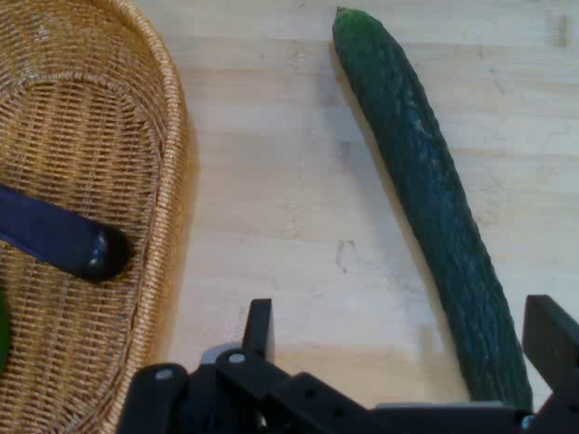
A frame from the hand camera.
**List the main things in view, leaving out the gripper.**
Cucumber, wicker basket, dark object in the basket, wooden surface

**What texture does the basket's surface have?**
Woven wicker

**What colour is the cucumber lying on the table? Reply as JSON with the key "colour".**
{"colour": "dark green"}

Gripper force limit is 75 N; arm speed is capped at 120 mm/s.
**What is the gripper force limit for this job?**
75 N

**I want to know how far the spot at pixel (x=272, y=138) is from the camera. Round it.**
40 centimetres

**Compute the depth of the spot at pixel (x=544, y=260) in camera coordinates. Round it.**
34 centimetres

